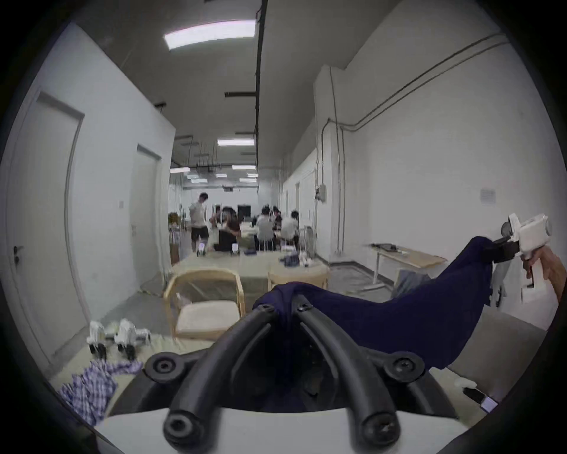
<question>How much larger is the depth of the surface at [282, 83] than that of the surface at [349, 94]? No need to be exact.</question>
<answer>0.7 m</answer>
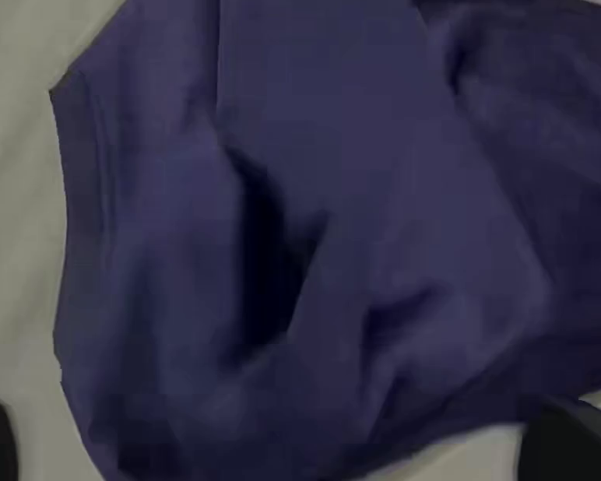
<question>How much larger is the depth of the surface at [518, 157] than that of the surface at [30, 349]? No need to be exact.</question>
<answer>0.1 m</answer>
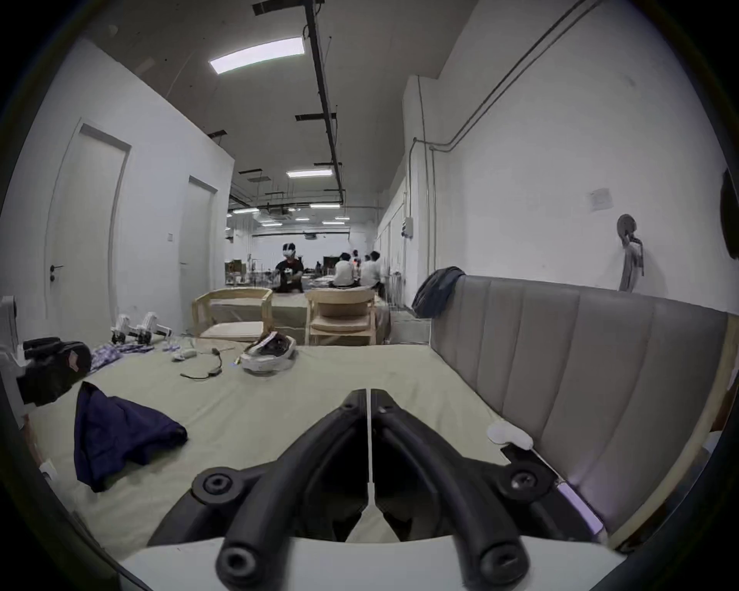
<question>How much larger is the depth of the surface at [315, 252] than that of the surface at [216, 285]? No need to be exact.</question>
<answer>3.8 m</answer>
